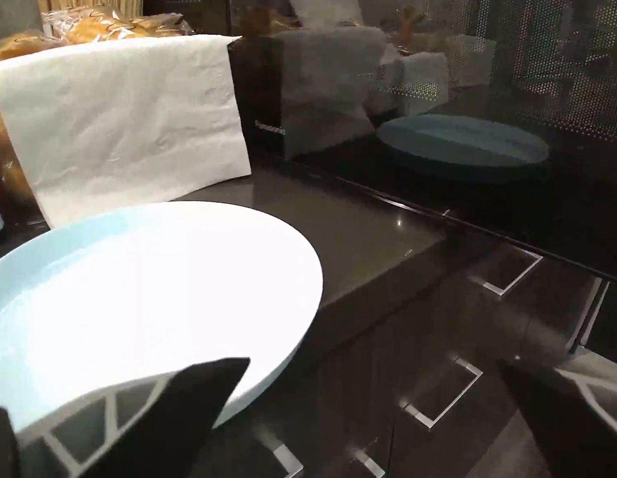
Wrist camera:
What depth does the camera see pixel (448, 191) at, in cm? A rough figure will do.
Around 26 centimeters.
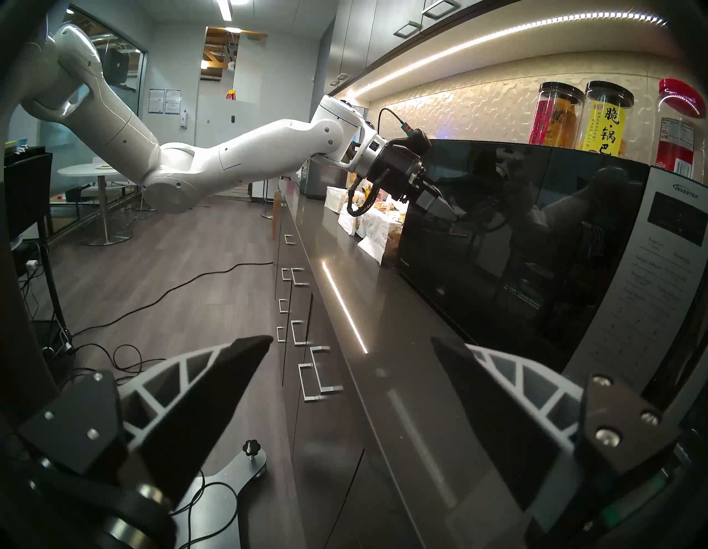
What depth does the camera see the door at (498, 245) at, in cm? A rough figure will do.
Around 37 centimeters.
